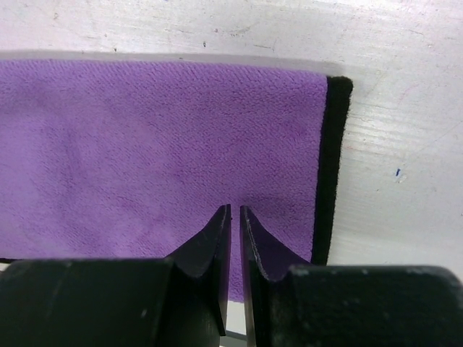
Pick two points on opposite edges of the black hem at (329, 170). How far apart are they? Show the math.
True size ≈ 1.0 cm
Edges: (318, 169), (338, 171)
Size in the image = √((338 − 318)² + (171 − 169)²) = 20 px
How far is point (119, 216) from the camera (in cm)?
18.8
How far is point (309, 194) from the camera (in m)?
0.156
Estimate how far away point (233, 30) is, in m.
0.126
